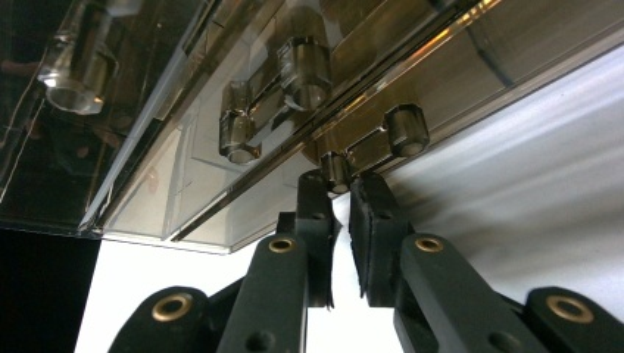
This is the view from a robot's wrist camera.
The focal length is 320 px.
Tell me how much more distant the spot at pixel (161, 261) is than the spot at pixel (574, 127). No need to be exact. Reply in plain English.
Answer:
The difference in camera distance, the spot at pixel (161, 261) minus the spot at pixel (574, 127), is 19 cm.
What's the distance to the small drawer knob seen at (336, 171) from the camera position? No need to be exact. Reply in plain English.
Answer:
The distance between the camera and the small drawer knob seen at (336, 171) comes out to 9 cm.
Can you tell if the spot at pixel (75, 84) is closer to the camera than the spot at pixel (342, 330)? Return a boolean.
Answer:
true
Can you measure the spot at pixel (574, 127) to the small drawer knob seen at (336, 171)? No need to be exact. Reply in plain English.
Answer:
The vector from the spot at pixel (574, 127) to the small drawer knob seen at (336, 171) has a length of 6 cm.
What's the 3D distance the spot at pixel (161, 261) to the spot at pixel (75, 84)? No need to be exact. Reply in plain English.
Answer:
The segment joining the spot at pixel (161, 261) and the spot at pixel (75, 84) has a length of 24 cm.
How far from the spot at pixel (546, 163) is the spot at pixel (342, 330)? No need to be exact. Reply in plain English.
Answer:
The segment joining the spot at pixel (342, 330) and the spot at pixel (546, 163) has a length of 8 cm.
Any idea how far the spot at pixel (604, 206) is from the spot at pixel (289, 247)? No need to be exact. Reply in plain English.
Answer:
The distance of the spot at pixel (604, 206) from the spot at pixel (289, 247) is about 6 cm.
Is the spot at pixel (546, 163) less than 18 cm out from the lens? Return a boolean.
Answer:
true
